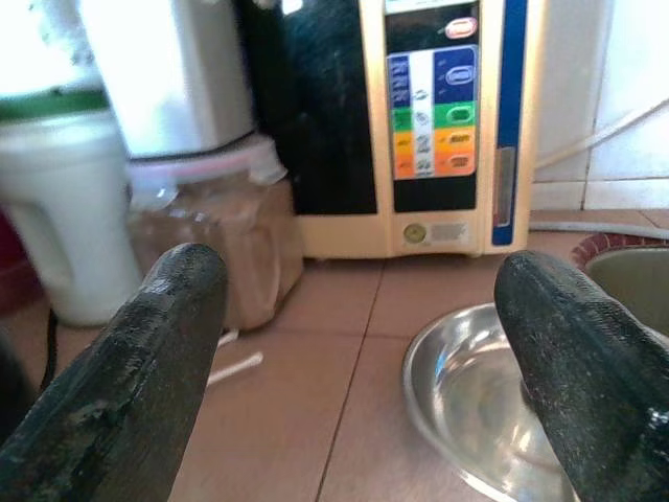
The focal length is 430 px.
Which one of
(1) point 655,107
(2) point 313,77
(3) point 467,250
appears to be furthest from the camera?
(1) point 655,107

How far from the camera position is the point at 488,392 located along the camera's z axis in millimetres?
263

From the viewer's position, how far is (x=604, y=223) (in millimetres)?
449

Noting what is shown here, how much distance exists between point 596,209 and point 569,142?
93mm

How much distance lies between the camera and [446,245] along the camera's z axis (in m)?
0.39

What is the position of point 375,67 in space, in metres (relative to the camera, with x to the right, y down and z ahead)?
(0.035, -0.149, 0.335)

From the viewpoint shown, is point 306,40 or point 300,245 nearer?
point 306,40

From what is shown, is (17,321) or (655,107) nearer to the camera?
(17,321)

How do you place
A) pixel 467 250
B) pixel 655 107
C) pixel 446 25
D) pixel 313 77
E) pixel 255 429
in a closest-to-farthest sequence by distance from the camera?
1. pixel 255 429
2. pixel 446 25
3. pixel 313 77
4. pixel 467 250
5. pixel 655 107

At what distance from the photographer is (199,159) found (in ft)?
1.00

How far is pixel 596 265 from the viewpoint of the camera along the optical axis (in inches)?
16.82

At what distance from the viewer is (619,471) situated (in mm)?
62

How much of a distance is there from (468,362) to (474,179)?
0.17m

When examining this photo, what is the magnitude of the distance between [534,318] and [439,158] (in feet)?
0.96

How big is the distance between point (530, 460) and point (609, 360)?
0.625ft

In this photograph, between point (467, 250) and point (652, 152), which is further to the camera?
point (652, 152)

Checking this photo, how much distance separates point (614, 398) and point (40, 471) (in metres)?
0.08

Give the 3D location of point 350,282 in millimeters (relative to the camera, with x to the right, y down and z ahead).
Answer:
(17, 30, 412)

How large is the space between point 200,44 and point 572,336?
30.4cm

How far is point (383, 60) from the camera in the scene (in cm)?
33.2

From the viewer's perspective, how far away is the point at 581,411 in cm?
7.0

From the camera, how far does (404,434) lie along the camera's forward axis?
24.5 centimetres

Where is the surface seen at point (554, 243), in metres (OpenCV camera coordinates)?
(0.237, -0.010, 0.444)
